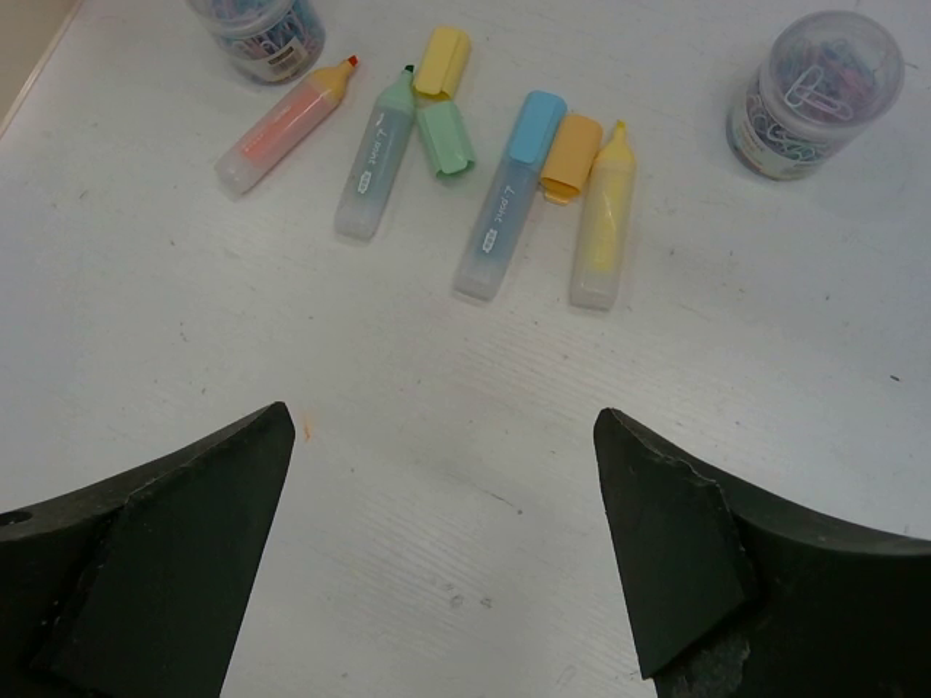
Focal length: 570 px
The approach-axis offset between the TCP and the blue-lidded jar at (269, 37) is 24.1 centimeters.
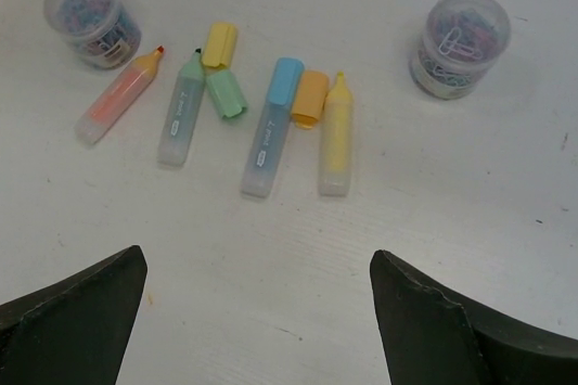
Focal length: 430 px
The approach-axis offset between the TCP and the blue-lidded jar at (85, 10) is 25.6 centimeters.
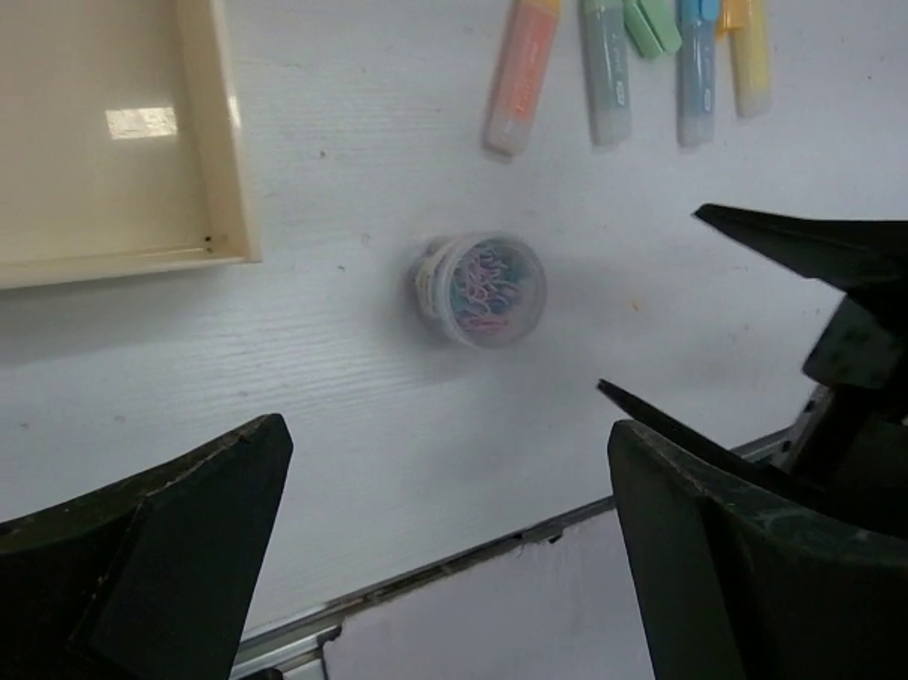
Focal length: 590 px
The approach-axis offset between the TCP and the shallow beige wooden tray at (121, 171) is 13.2 centimeters.
